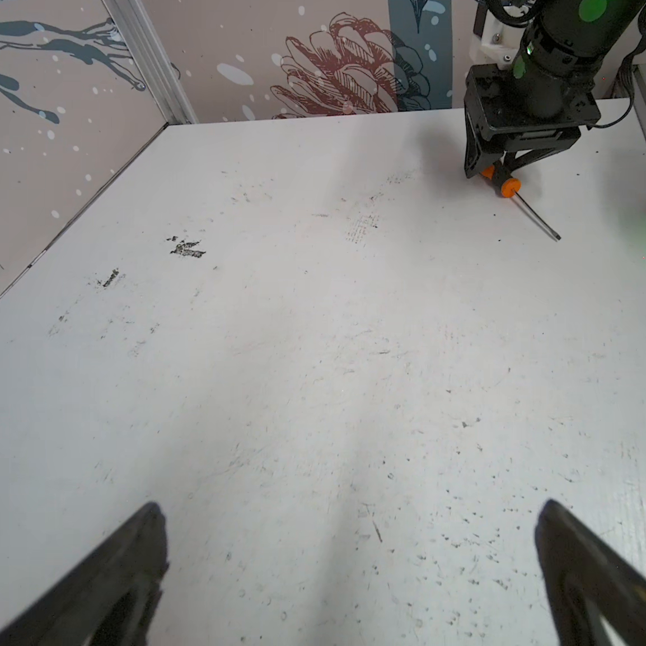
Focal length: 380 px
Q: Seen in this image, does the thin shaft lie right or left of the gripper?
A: Right.
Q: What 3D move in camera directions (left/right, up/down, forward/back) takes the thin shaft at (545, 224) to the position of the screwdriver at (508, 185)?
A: Left: 2.4 cm / up: 4.2 cm / forward: 2.6 cm.
